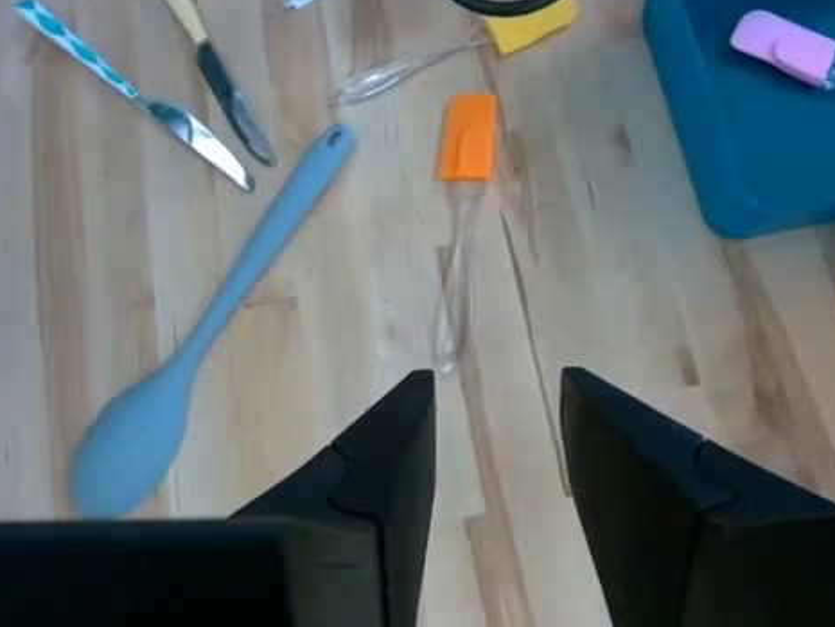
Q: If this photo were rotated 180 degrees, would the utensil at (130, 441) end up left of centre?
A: No.
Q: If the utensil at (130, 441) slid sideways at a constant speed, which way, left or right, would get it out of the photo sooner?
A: Left.
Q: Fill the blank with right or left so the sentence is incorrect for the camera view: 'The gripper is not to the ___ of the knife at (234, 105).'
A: Right.
